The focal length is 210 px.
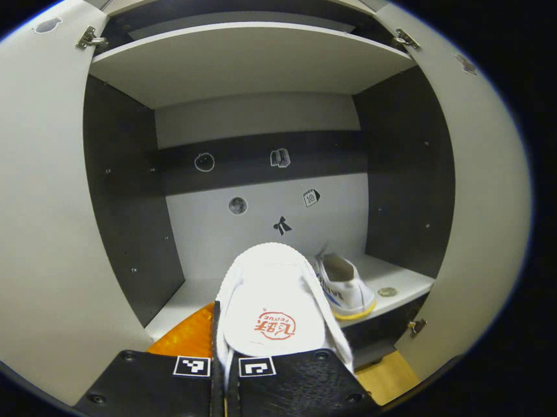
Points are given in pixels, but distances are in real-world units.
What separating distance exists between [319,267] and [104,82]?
0.446m

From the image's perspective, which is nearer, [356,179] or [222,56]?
[222,56]

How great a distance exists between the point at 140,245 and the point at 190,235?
0.158 m

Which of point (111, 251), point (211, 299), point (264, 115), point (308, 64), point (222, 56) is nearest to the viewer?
point (111, 251)

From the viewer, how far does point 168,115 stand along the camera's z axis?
0.356 meters

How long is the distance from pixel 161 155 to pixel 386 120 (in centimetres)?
47.6

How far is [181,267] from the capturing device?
421 mm

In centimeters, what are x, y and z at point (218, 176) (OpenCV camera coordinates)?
(-12.1, -7.5, 40.3)

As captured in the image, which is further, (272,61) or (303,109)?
(303,109)

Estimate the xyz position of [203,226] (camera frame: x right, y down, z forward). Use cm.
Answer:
(-15.8, 4.5, 41.5)

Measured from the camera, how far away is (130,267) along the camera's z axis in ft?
0.694

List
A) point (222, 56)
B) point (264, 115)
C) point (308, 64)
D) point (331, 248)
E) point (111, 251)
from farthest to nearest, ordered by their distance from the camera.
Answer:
point (331, 248) > point (264, 115) > point (308, 64) > point (222, 56) > point (111, 251)

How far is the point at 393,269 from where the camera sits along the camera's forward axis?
0.382m

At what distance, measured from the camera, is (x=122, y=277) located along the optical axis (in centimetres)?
18.4

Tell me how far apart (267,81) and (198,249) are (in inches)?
16.96

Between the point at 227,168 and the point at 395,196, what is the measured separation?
13.88 inches

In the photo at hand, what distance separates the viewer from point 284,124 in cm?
41.6

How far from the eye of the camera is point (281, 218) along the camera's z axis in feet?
1.475

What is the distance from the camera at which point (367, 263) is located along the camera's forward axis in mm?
450

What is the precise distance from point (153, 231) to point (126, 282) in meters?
0.138

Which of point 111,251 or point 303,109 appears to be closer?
point 111,251

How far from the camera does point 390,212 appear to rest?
402mm

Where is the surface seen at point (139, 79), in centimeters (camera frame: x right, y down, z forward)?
(-19.7, -23.6, 20.7)
